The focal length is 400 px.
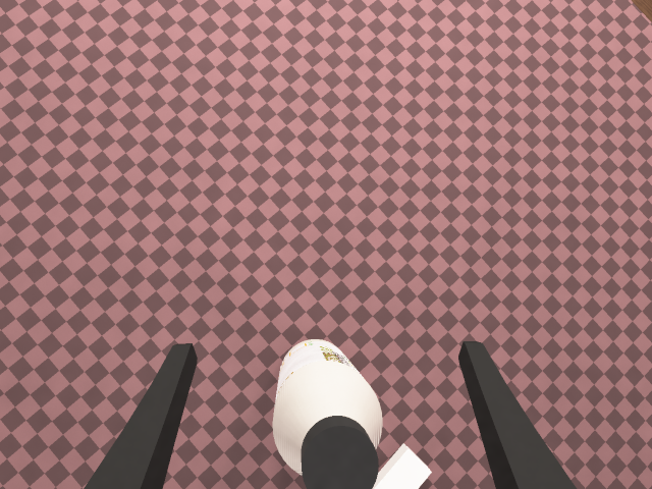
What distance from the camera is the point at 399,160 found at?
347mm

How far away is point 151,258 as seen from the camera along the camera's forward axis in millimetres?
319

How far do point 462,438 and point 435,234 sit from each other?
0.169m

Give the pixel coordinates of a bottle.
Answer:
(326, 403)

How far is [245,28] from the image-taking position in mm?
349

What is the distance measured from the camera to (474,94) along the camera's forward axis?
36.0cm

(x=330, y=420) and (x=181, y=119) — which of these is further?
(x=181, y=119)

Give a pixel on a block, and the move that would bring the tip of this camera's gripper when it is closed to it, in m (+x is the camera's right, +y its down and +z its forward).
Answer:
(402, 471), offset (0.058, 0.135, 0.159)

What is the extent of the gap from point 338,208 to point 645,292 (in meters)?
0.284

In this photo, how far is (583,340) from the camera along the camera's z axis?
342 mm

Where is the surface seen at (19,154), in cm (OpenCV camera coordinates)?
(-24.7, -7.3, 31.9)

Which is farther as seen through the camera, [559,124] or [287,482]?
[559,124]

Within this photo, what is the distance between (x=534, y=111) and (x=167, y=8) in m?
0.340

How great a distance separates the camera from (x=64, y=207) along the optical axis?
317 mm

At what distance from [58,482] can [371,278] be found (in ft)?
0.925

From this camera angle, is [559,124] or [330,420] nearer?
[330,420]

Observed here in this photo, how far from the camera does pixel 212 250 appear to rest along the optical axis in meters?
0.323

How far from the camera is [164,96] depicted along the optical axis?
0.335m

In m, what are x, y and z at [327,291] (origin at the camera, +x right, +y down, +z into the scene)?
(0.001, 0.039, 0.328)
